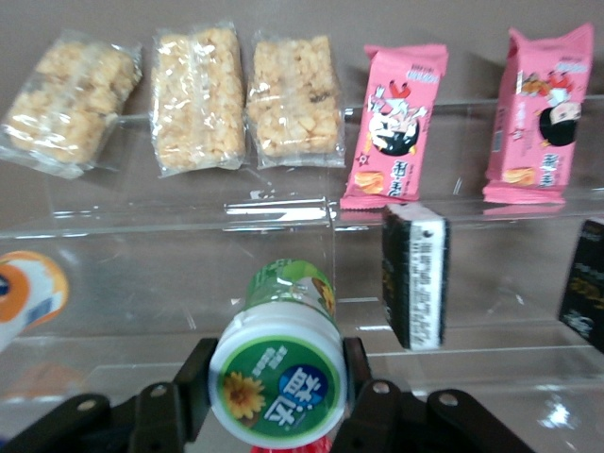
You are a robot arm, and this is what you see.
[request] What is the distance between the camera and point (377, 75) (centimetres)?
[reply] 24.6cm
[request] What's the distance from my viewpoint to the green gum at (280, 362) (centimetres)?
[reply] 13.4cm
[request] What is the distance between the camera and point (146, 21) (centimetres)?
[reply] 29.8cm
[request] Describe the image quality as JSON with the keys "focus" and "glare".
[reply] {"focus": "slightly soft", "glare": "some bright reflections on the clear plastic shelf"}
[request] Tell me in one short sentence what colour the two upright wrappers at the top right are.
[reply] The two wrappers are pink.
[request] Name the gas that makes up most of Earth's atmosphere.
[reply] Nitrogen
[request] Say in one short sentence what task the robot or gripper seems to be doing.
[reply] It seems to be picking up or placing an item on a clear shelf of packaged snacks.
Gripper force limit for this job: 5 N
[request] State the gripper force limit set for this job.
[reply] 5 N
